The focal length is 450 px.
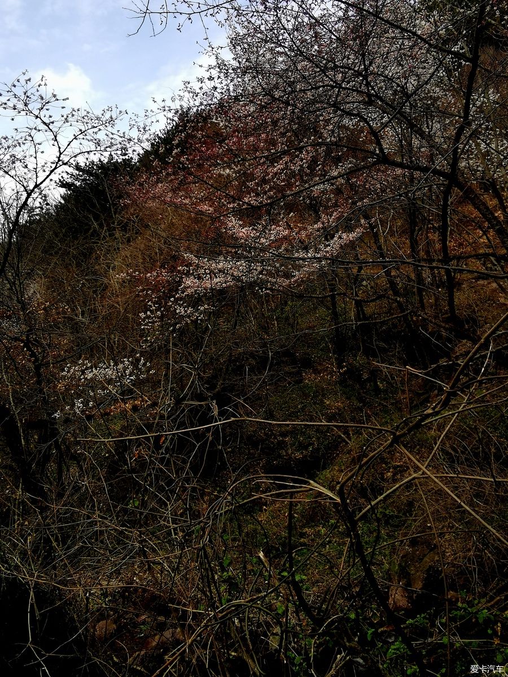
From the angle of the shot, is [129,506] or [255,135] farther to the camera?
[255,135]

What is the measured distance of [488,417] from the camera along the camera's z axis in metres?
6.36

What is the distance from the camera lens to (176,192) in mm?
11422

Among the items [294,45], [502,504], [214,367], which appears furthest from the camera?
[214,367]

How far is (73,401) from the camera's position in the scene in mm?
7668

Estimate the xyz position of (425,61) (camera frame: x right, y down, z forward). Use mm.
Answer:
(2366, -3820, 6188)

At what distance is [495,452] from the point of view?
5.23 meters

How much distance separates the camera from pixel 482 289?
812 centimetres

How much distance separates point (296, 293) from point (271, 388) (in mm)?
2457

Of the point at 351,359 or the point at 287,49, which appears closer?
the point at 287,49

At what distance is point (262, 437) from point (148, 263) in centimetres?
580

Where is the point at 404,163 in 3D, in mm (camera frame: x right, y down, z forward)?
(1909, -2224, 5703)

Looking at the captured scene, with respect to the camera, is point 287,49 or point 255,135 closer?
point 287,49

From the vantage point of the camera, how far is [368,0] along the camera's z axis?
211 inches

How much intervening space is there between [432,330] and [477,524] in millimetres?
3922

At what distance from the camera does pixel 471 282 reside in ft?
27.4

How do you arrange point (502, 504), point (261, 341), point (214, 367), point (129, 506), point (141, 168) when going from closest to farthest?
point (129, 506)
point (502, 504)
point (261, 341)
point (214, 367)
point (141, 168)

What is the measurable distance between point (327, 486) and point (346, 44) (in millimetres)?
6181

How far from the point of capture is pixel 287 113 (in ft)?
19.7

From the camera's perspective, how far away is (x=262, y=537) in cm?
663

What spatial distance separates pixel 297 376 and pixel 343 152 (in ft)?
14.4

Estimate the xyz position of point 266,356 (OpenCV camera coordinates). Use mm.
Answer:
(255, 357, 9023)

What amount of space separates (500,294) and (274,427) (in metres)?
4.60
